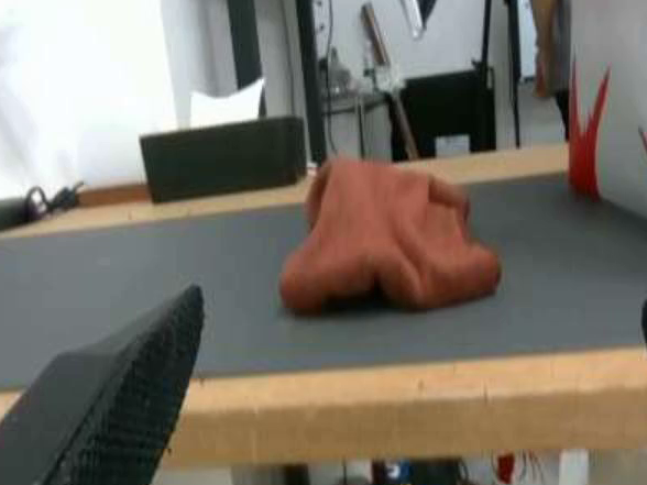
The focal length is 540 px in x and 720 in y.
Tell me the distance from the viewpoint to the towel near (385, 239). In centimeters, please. The towel near (385, 239) sits about 30.8 cm away.
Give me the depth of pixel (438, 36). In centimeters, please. About 284.5 cm from the camera.
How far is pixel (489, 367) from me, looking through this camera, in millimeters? Maybe 235 mm.
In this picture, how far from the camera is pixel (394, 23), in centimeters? It's roughly 288.2 cm from the lens.
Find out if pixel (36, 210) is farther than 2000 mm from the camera no
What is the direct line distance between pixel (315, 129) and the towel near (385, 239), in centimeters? approx 131.5 cm
